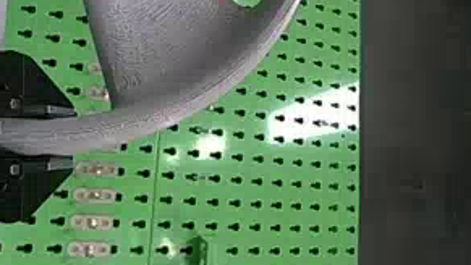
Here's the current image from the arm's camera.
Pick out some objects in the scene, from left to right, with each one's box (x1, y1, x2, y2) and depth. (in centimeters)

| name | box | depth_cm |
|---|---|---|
| small metal bracket | [68, 241, 112, 259] | 63.2 |
| small metal bracket | [71, 215, 115, 231] | 63.6 |
| small metal bracket | [73, 187, 117, 204] | 64.3 |
| small metal bracket | [76, 162, 118, 178] | 65.9 |

